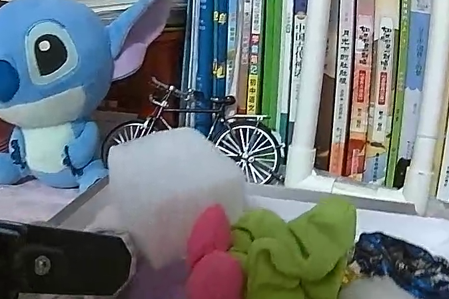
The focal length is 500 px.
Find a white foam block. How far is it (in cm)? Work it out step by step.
Pixel: (174, 174)
Edges: (120, 220), (222, 153)
Span in pixels = sqrt((222 - 120)**2 + (220 - 153)**2) = 122 px
Physical span ~ 6.6 cm
Depth = focal length * physical span / span in pixels = 500 * 6.6 / 122 = 27.0 cm
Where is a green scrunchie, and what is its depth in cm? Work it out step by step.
Pixel: (296, 262)
Edges: (244, 273), (348, 256)
Span in pixels = sqrt((348 - 244)**2 + (273 - 256)**2) = 105 px
Physical span ~ 4.5 cm
Depth = focal length * physical span / span in pixels = 500 * 4.5 / 105 = 21.4 cm
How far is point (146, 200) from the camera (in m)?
0.264
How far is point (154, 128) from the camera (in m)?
0.474
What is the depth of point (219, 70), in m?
0.468
